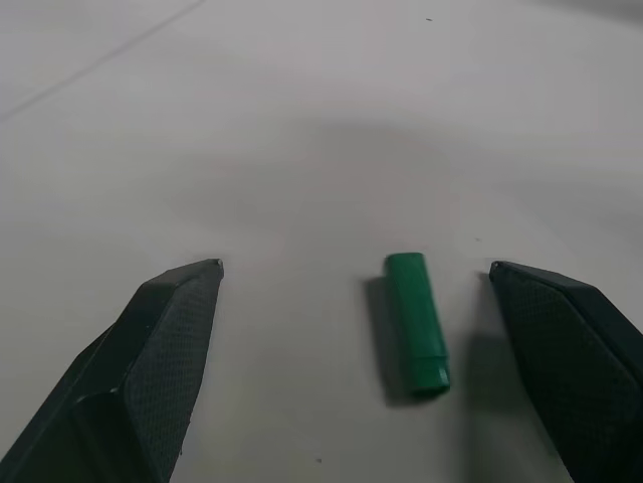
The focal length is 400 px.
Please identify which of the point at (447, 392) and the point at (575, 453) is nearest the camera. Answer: the point at (575, 453)
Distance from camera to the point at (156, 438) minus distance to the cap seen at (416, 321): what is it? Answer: -2.5 cm
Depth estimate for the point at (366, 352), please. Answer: 9.4 cm
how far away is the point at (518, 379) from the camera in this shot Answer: 8.9 cm
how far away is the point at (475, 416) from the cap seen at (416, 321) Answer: 2.4 cm
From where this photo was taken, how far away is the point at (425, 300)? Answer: 9.1 cm
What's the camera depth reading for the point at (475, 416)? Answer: 8.5 cm
